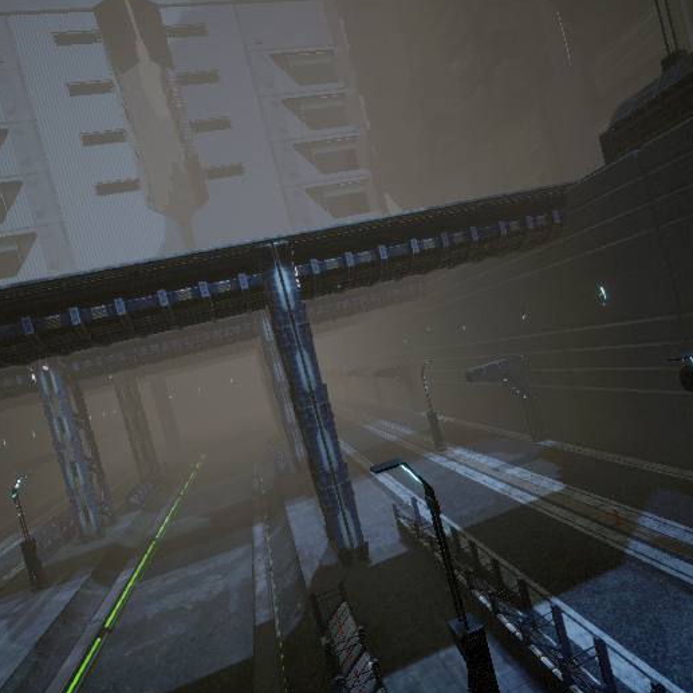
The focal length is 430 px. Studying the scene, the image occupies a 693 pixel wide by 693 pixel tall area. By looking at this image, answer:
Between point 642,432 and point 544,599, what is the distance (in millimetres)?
10168

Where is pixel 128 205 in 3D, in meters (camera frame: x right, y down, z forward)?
(-25.99, -16.75, 52.46)

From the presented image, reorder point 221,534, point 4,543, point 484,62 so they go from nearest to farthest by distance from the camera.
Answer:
point 221,534
point 4,543
point 484,62

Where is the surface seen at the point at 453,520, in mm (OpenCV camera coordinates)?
(4312, 6978, 16868)

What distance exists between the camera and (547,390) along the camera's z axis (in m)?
22.4

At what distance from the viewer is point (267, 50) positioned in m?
57.2

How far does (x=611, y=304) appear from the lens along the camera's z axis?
17.5m

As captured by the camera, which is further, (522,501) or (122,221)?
(122,221)

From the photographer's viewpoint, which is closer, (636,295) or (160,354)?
(636,295)

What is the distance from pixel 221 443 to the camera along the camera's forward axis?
5672 centimetres

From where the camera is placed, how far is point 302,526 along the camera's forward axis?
2055 centimetres

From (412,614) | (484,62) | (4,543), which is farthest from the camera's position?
(484,62)

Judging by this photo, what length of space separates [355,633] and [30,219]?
5768 centimetres

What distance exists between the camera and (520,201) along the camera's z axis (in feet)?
62.5

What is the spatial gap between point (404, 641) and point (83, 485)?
2411 centimetres

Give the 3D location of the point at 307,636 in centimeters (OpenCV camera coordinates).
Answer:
(-118, 898, 1314)

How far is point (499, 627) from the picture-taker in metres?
9.91

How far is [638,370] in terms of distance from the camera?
16.8 m

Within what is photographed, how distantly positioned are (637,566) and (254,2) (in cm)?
7131

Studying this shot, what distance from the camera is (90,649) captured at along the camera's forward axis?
16.2 m

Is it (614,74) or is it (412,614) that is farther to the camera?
(614,74)

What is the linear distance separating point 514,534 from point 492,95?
37.5 m

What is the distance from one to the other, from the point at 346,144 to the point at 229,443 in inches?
1709
